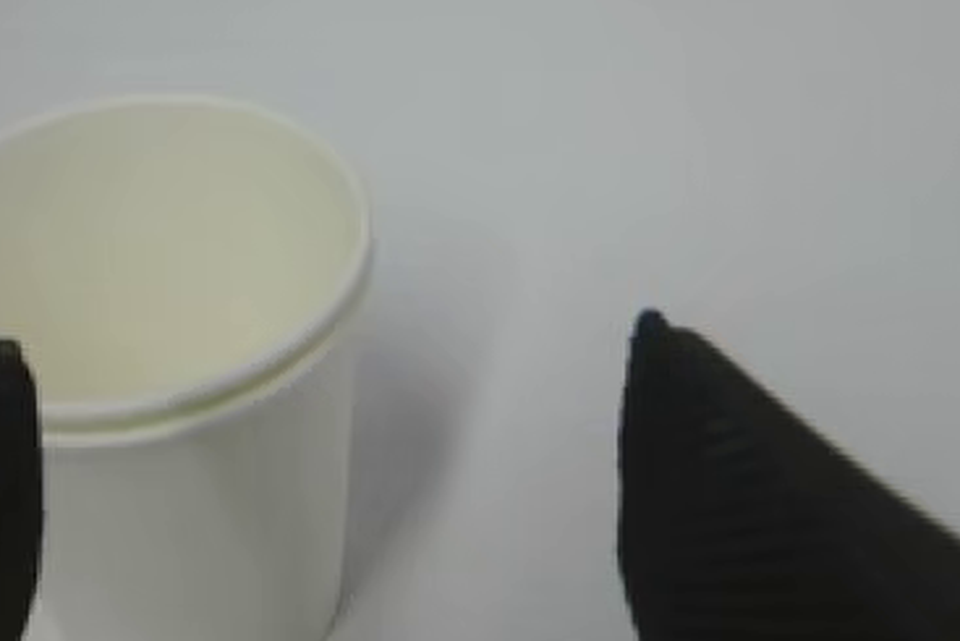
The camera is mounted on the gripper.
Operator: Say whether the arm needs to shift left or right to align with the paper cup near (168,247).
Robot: left
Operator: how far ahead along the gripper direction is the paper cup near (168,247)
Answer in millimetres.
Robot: 114
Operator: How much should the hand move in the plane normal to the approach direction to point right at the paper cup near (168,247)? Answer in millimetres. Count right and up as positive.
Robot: (-28, -44)
